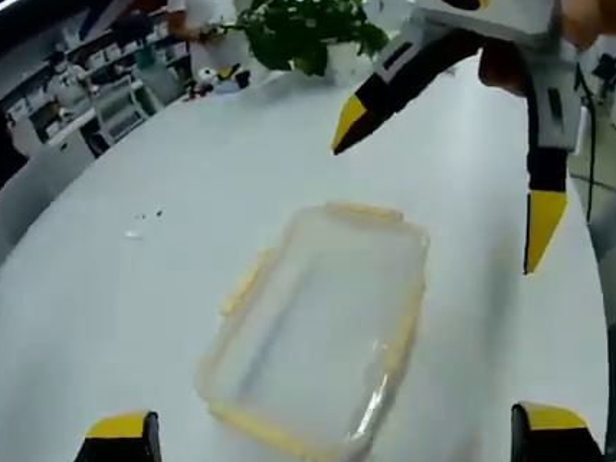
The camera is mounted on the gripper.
* **point column 305, row 275 vs point column 248, row 144 nearer:** point column 305, row 275
* **range to point column 583, row 196 (cm):** 133.5
* **distance point column 236, row 456 to point column 583, row 196 (cm):** 216.9
* **point column 236, row 456 distance to camera (cm):** 17.7
* **point column 537, row 412 vs point column 491, row 218 farther:** point column 491, row 218
